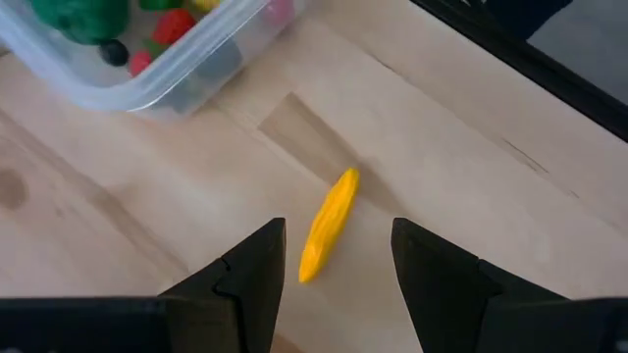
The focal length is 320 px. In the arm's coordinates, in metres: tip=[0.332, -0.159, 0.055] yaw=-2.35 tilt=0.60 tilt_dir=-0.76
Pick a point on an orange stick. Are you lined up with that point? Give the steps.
Orange stick: pixel (329, 225)
Going straight down, the gripper lands at: (337, 244)
Gap right in the image ≈ -0.004 m
Gap up in the image ≈ 0.010 m
Image right, in the arm's axes = (cos(yaw), sin(yaw)) = (cos(-2.35), sin(-2.35)) = (-0.703, -0.711)
Image up, in the arm's axes = (-sin(yaw), cos(yaw)) = (0.711, -0.703)
Move = gap right * image right + gap up * image up = -0.004 * (-0.703, -0.711) + 0.010 * (0.711, -0.703) = (0.010, -0.004) m
Goal = tip + move = (0.332, -0.159) + (0.010, -0.004) = (0.342, -0.163) m
Distance to move = sqrt(0.010^2 + (-0.004)^2) = 0.011 m
Lined up (within 0.02 m)? 0.011 < 0.02, so yes
